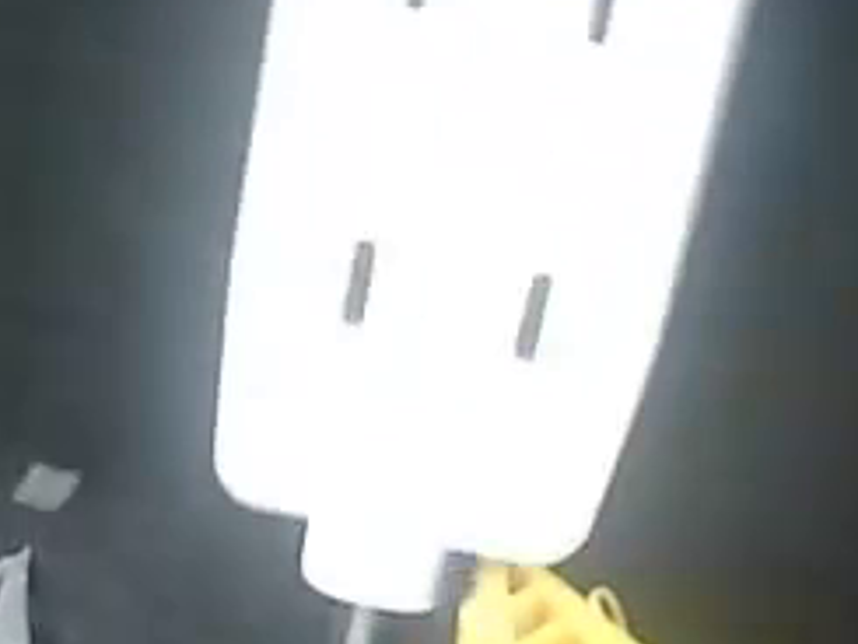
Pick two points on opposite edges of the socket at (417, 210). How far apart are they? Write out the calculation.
True span ≈ 3.2 cm
Edge pixels: (244, 181), (686, 256)
Span in pixels = √((686 − 244)² + (256 − 181)²) = 448 px
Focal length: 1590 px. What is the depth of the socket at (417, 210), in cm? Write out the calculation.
Depth = focal length × true span / span in pixels = 1590 × 3.2 / 448 = 11.4 cm
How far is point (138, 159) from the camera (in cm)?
12.8
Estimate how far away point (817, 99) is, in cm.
12.2
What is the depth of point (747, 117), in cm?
12.2
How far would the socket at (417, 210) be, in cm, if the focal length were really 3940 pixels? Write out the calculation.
Depth = focal length × true span / span in pixels = 3940 × 3.2 / 448 = 28.1 cm
